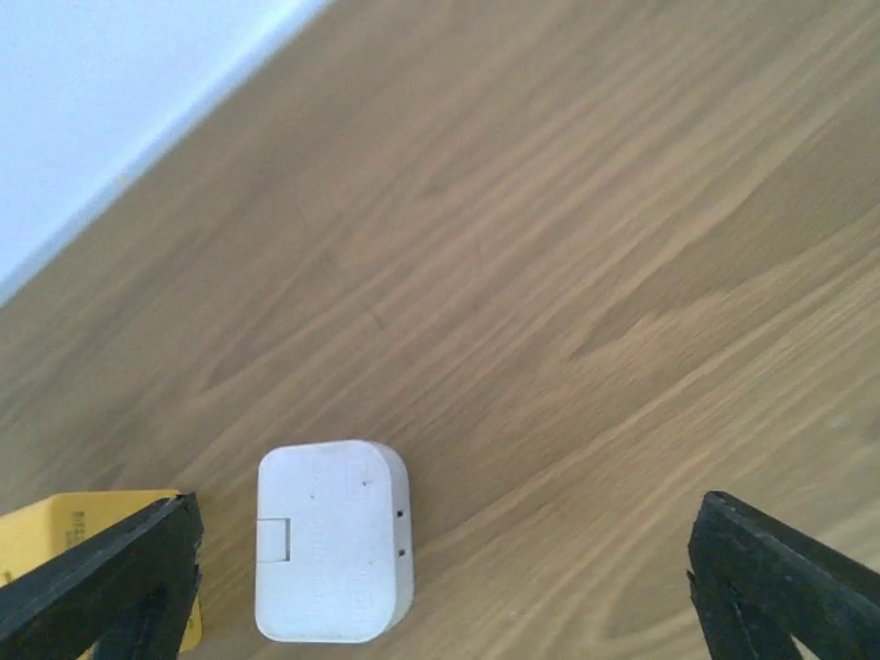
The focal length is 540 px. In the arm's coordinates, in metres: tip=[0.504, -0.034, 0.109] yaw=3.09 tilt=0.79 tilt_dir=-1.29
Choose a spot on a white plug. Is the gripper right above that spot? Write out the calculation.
White plug: pixel (334, 523)
Where the gripper would land: (530, 513)
Offset right in the image ≈ -0.064 m
Offset up in the image ≈ -0.002 m
Image right, in the arm's axes = (cos(yaw), sin(yaw)) = (cos(3.09), sin(3.09)) = (-0.999, 0.052)
Image up, in the arm's axes = (-sin(yaw), cos(yaw)) = (-0.052, -0.999)
Move = offset right · image right + offset up · image up = -0.064 · (-0.999, 0.052) + (-0.002) · (-0.052, -0.999) = (0.064, -0.001) m
Target = tip + move = (0.504, -0.034) + (0.064, -0.001) = (0.568, -0.035) m
Length of the move = √(0.064² + (-0.001)²) = 0.064 m
Lined up (within 0.02 m)? 0.064 ≥ 0.02, so no
